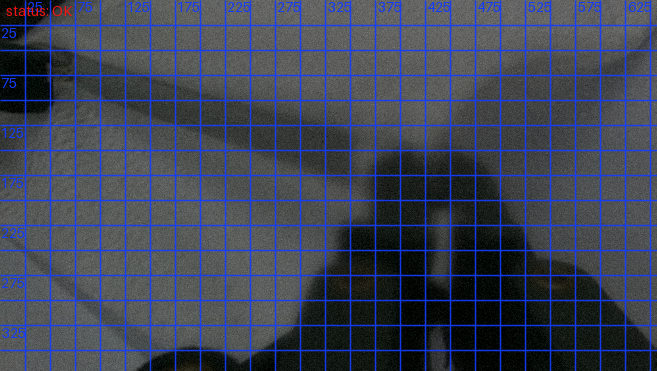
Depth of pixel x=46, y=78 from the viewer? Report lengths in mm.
~238 mm

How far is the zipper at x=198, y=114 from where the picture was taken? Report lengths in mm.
~199 mm

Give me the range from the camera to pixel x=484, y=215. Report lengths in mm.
~81 mm

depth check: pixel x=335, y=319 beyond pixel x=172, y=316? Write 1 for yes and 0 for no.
0

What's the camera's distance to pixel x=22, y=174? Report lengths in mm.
~245 mm

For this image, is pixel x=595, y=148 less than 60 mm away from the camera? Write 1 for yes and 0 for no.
0

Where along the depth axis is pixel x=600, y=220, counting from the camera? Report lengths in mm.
~136 mm

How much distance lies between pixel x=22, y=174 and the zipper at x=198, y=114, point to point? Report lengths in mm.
~99 mm

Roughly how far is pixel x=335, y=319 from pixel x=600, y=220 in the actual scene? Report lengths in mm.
~103 mm

